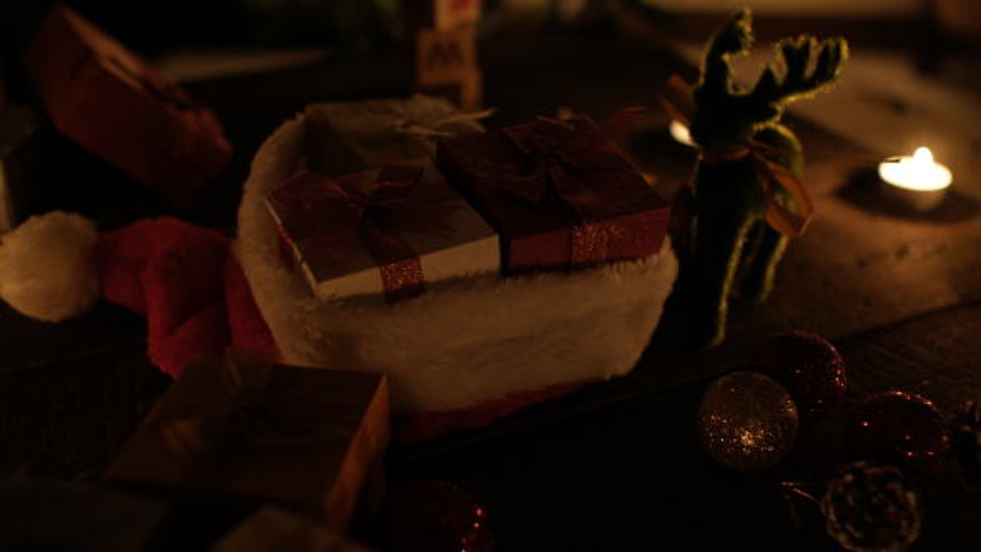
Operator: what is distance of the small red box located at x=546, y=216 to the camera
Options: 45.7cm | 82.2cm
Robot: 45.7cm
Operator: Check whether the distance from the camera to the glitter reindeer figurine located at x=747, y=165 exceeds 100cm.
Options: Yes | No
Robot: No
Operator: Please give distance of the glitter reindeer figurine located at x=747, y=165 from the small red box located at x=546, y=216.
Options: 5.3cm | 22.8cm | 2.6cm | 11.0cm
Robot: 11.0cm
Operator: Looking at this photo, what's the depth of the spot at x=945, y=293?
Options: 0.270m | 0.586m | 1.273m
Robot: 0.586m
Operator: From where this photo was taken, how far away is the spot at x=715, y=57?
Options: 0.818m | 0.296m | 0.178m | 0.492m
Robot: 0.492m
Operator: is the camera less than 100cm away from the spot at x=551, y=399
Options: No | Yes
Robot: Yes
